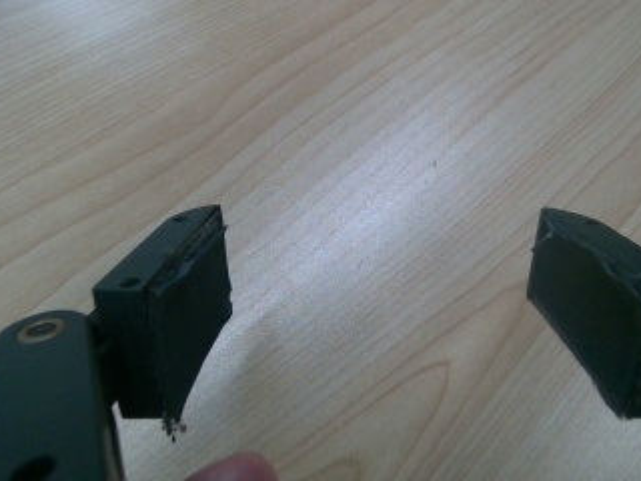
Pixel <345, 131> or pixel <145, 273>, farther from camera?
Answer:
Pixel <345, 131>.
Let me check the distance from pixel <345, 131> to pixel <167, 405>.
Answer:
About 119 millimetres.
Tell me the distance from the camera to pixel <443, 117>.
Answer:
About 171 millimetres.
So how far away from us is pixel <107, 185> in this picture?
Answer:
About 156 millimetres.
Along the viewing direction, how far away is pixel <465, 89>?
Answer:
About 177 millimetres.
Camera-to-pixel <167, 405> range?
Answer:
About 80 millimetres.
Tell me the distance from the viewpoint to pixel <239, 129>.
Answer:
About 166 millimetres.
